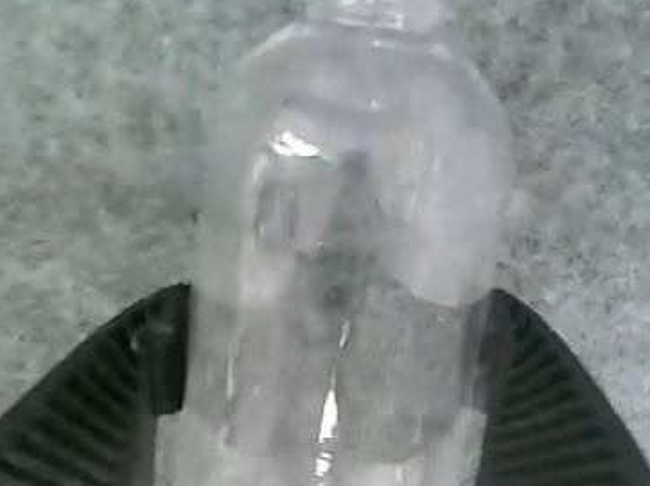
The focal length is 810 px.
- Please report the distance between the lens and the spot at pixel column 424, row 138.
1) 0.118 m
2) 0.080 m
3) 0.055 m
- 1) 0.118 m
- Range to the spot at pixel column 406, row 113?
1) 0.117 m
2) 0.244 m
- 1) 0.117 m
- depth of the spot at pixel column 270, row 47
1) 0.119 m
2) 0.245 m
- 1) 0.119 m
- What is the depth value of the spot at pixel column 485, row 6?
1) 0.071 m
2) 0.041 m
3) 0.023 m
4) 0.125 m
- 4) 0.125 m
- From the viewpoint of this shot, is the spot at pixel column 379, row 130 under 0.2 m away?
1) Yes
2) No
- 1) Yes
